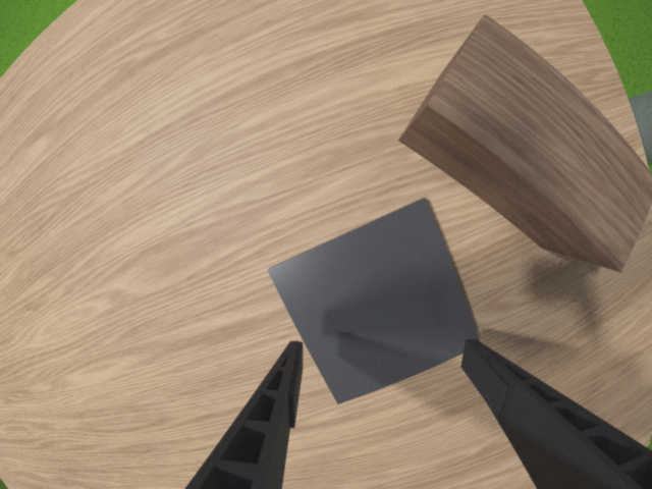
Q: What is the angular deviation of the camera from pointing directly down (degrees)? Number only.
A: 9
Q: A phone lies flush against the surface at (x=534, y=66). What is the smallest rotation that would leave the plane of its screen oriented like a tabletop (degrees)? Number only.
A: 0
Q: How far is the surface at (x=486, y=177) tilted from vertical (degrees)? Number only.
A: 0
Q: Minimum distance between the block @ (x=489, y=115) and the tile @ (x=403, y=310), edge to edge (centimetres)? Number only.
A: 1.8
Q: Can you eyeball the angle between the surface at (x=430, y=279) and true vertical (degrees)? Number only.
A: 90
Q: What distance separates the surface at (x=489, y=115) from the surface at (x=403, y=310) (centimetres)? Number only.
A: 10.9
